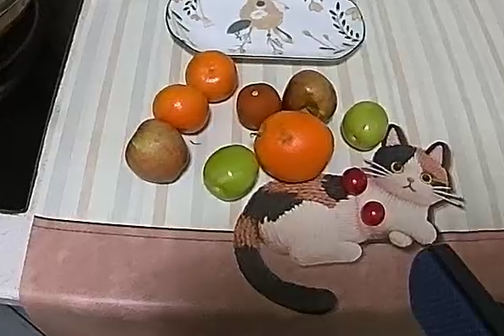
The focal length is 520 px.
[request] If the image were flipped top to bottom before planning, on which side, left or right, would the striped cloth @ (x=451, y=51) appear? Return JSON.
[reply] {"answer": "right"}
[request] Turned upside down by a half turn, would the image show the striped cloth @ (x=451, y=51) in its left half? Return JSON.
[reply] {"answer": "yes"}
[request] If each had a box made to fit it snugly and you swapped their boxes, which would not fit in its new box, the green apple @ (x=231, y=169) or the flowered plate @ (x=259, y=20)? Return JSON.
[reply] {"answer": "the flowered plate"}
[request] If the green apple were set centered on the flowered plate @ (x=259, y=20), would some of the flowered plate @ (x=259, y=20) still show around it when seen from above? Return JSON.
[reply] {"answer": "yes"}
